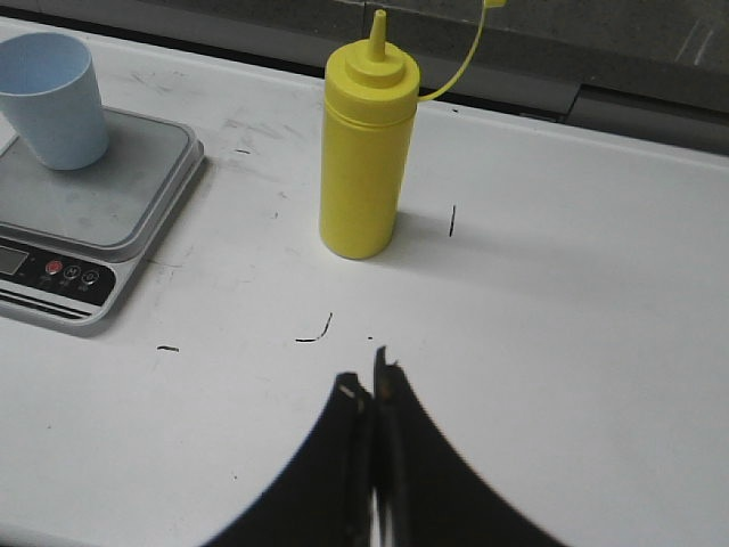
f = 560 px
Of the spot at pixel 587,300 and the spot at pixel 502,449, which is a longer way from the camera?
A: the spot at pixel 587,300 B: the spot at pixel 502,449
A: the spot at pixel 587,300

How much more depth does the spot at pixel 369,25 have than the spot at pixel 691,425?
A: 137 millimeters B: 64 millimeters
A: 137 millimeters

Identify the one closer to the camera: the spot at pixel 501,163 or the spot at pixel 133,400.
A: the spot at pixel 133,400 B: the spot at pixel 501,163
A: the spot at pixel 133,400

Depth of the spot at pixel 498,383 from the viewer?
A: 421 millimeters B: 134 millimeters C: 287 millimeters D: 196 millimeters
A: 421 millimeters

